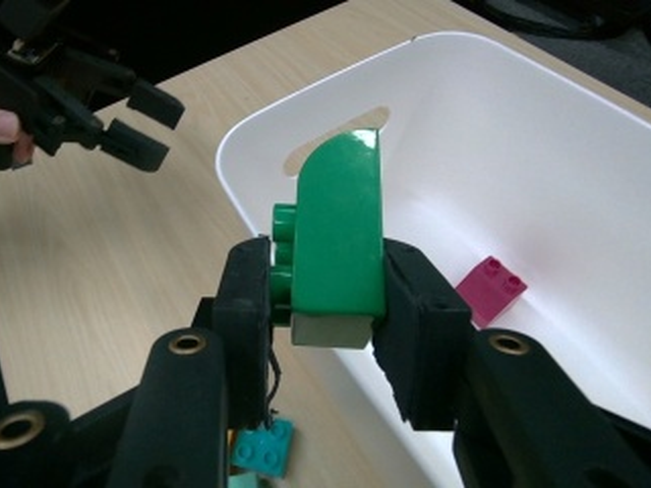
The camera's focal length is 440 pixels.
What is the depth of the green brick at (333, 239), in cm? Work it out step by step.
Physical size ~ 2.4 cm
Endpoints: (273, 241), (383, 238)
Size in the image = sqrt((383 - 273)**2 + (241 - 238)**2) = 110 px
Depth = focal length * physical size / size in the image = 440 * 2.4 / 110 = 9.6 cm
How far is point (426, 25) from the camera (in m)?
0.524
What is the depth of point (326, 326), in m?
0.093
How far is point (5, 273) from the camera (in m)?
0.381
